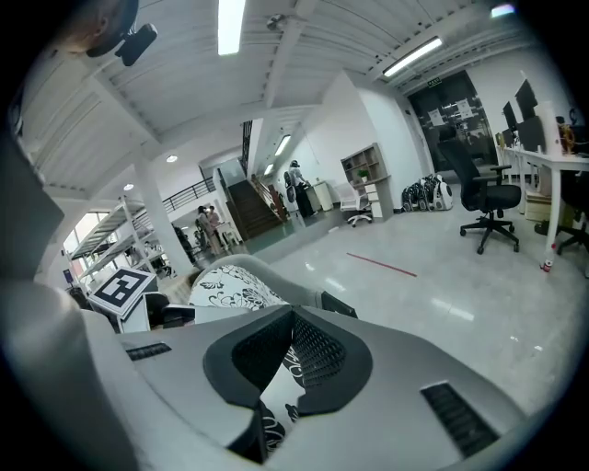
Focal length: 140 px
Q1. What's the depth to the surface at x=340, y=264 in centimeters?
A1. 152cm

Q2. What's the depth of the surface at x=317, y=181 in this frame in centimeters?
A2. 368cm

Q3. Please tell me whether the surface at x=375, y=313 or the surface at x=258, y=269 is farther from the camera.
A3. The surface at x=375, y=313

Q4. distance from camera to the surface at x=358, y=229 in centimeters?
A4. 224cm

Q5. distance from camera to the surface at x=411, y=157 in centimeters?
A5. 216cm

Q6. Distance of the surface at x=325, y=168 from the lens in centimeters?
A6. 320cm

